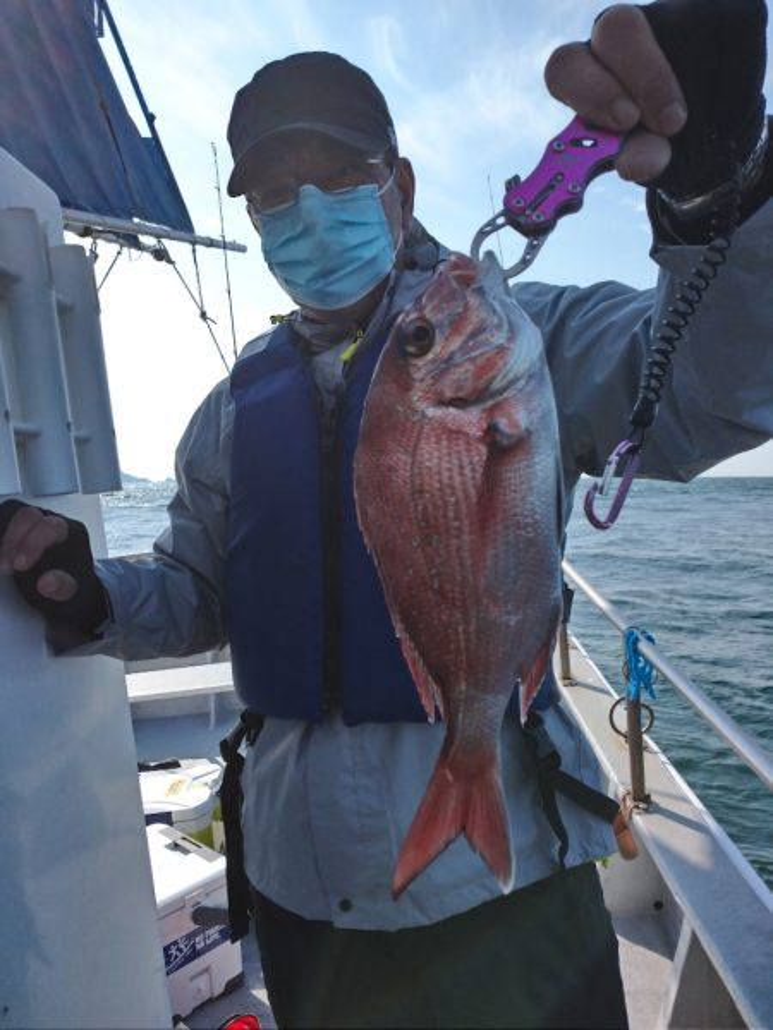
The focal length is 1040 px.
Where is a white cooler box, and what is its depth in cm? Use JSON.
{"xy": [177, 927], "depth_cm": 162.7}
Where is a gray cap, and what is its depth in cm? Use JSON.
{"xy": [308, 109], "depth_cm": 113.5}
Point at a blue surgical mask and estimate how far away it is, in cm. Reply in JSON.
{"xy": [328, 244], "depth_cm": 113.3}
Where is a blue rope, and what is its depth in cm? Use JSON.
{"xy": [638, 666], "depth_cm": 176.7}
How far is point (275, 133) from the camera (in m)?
1.12
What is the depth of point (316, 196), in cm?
113.1
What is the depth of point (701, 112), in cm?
84.0
